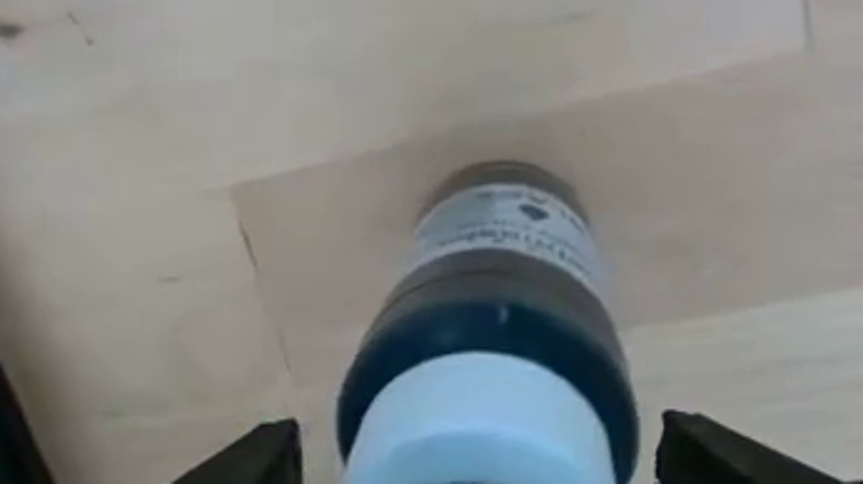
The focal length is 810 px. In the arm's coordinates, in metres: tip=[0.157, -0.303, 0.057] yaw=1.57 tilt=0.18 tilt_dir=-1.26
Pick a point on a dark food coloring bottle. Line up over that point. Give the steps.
Dark food coloring bottle: pixel (490, 372)
Going straight down, the gripper lands at: (473, 436)
Gap right in the picture ≈ 0.002 m
Gap up in the picture ≈ 0.017 m
Picture right, in the arm's axes = (cos(yaw), sin(yaw)) = (cos(1.57), sin(1.57)) = (0.001, 1.000)
Picture up, in the arm's axes = (-sin(yaw), cos(yaw)) = (-1.000, 0.001)
Move = gap right · picture right + gap up · picture up = 0.002 · (0.001, 1.000) + 0.017 · (-1.000, 0.001) = (-0.017, 0.002) m
Target = tip + move = (0.157, -0.303) + (-0.017, 0.002) = (0.140, -0.301) m
Length of the move = √((-0.017)² + 0.002²) = 0.017 m
Lined up before moving (within 0.02 m)? 0.017 < 0.02, so yes
